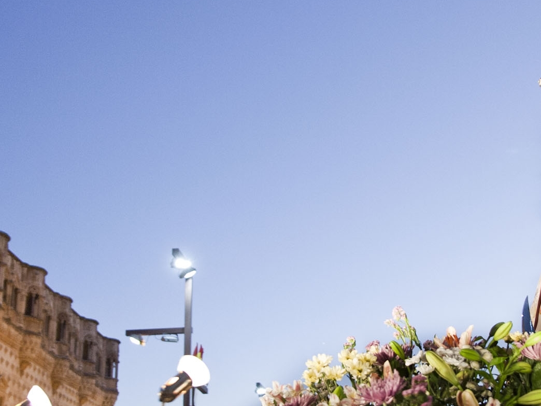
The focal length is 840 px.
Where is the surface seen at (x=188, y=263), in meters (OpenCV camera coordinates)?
(-1.42, 1.06, 14.83)

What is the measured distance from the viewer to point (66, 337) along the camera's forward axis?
3333 centimetres

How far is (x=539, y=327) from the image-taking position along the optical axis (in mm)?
4777

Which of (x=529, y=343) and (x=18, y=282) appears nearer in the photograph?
(x=529, y=343)

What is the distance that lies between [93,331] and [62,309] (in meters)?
3.70

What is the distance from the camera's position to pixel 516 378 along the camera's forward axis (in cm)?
284

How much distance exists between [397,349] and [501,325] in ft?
1.29

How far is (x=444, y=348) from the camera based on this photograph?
9.51 feet

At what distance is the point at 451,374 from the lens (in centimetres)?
264

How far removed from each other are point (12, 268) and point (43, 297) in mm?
2325

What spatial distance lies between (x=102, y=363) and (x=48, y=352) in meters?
7.24

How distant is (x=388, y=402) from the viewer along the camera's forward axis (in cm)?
263

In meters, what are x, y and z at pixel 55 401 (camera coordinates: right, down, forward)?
(-7.80, 7.21, 31.35)

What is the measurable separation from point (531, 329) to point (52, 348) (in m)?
29.1

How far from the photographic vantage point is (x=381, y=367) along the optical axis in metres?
3.03

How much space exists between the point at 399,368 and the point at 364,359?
14cm

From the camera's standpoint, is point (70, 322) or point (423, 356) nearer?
point (423, 356)

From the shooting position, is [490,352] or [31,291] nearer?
[490,352]

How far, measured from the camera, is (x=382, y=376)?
298 cm

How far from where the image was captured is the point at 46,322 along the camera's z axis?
3146cm

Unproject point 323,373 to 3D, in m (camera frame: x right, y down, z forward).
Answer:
(0.20, 0.64, 3.16)
